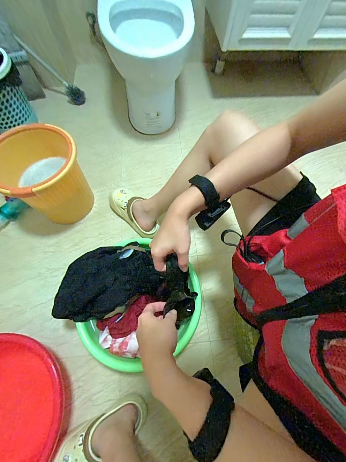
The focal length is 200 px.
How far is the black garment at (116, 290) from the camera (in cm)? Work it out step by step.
Edges: (59, 286), (197, 295)
Physical size parallel to the image plane ≈ 40.6 cm
Size in pixels = √((197 − 59)² + (295 − 286)²) = 138 px
Depth = focal length × physical size ÷ size in pixels = 200 × 40.6 ÷ 138 = 58.8 cm
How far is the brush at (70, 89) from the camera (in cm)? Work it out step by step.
Edges: (14, 37), (85, 97)
Physical size parallel to the image plane ≈ 48.5 cm
Size in pixels = √((85 − 14)² + (97 − 37)²) = 93 px
Depth = focal length × physical size ÷ size in pixels = 200 × 48.5 ÷ 93 = 104.3 cm
